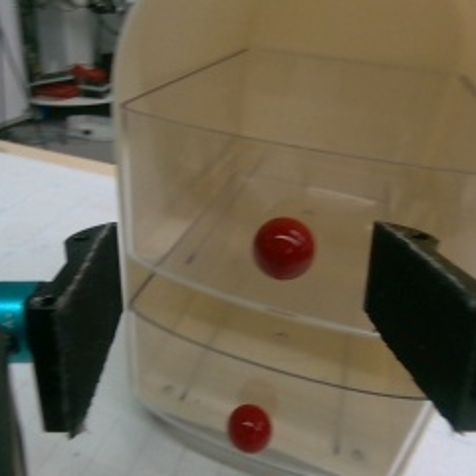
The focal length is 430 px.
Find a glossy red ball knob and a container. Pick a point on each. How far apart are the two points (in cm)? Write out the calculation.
Glossy red ball knob: pixel (282, 242), depth ≈ 11.5 cm
Container: pixel (316, 133), depth ≈ 26.3 cm
Gap across the image ≈ 8.1 cm
Depth gap = 26.3 - 11.5 = 14.8 cm
Straight-line distance = √(gap across the image² + depth gap²) = √(8.1² + 14.8²) = 16.9 cm
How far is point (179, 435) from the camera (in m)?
0.218
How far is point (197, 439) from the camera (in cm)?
21.6
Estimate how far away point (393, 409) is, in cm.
15.9
